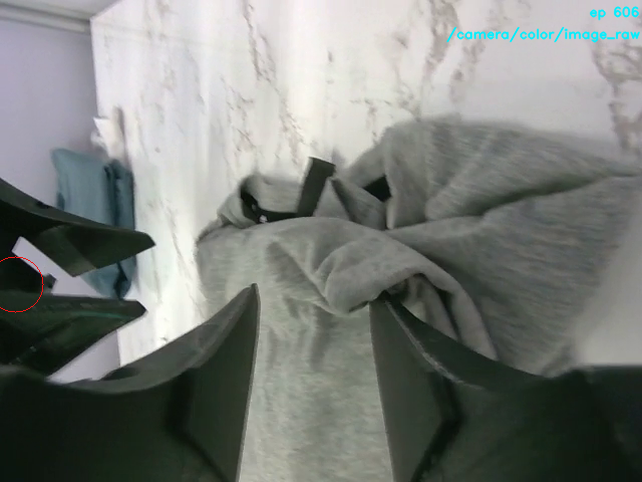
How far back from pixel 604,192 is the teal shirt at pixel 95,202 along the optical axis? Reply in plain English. Measured from the camera, the teal shirt at pixel 95,202 sits behind pixel 604,192 by 43.5 centimeters.
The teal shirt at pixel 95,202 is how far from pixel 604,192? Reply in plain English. From pixel 604,192 to the teal shirt at pixel 95,202 it is 58.9 centimeters.
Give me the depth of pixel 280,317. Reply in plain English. The camera is separated from pixel 280,317 by 20.8 centimeters.
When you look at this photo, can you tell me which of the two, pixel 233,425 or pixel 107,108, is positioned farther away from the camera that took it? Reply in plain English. From the camera's viewpoint, the farther of pixel 233,425 and pixel 107,108 is pixel 107,108.
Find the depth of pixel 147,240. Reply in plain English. Judging by eye, pixel 147,240 is 31.5 centimeters from the camera.
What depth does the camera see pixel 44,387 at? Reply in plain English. Looking through the camera, pixel 44,387 is about 3.8 centimeters away.
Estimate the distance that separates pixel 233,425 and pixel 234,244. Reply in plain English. distance from pixel 233,425 to pixel 234,244 is roughly 16.5 centimeters
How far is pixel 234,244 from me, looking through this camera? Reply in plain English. The distance between the lens and pixel 234,244 is 25.7 centimeters.
